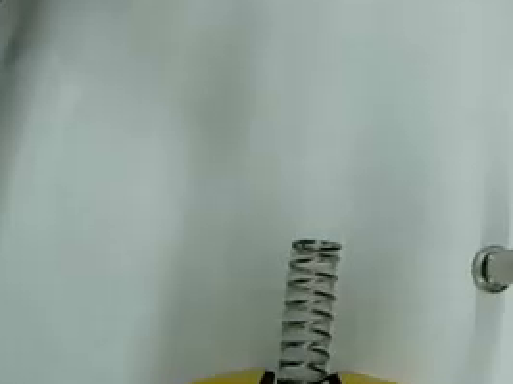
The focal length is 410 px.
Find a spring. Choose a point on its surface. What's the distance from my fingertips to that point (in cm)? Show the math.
Where the fingertips would meet: at (304, 383), depth ≈ 12.5 cm
Spring: at (312, 258), depth ≈ 12.7 cm
Ahead = object depth − fingertip depth = 12.7 − 12.5 = 0.2 cm
Right of the fingertips ≈ 0.2 cm
Down from the fingertips ≈ -4.3 cm
Distance = √(ahead² + right² + down²) = √(0.2² + 0.2² + (-4.3)²) = 4.3 cm
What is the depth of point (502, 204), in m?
0.134
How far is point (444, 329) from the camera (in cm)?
12.4
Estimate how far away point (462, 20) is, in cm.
15.2
